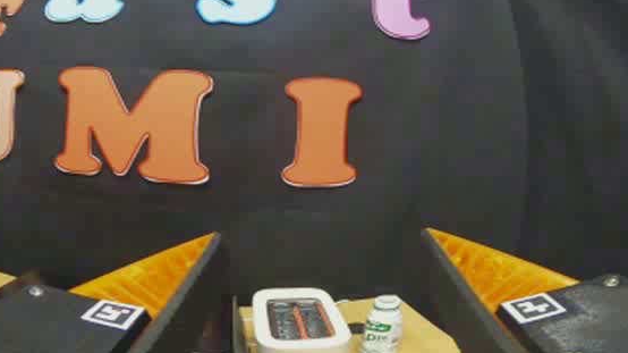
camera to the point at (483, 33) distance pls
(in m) 1.018 m
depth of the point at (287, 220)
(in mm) 922 mm
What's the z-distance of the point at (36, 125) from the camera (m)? 0.780 m
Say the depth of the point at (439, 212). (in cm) 100.9 cm
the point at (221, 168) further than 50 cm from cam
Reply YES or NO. YES
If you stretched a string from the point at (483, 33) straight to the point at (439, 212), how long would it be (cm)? 66.2 cm
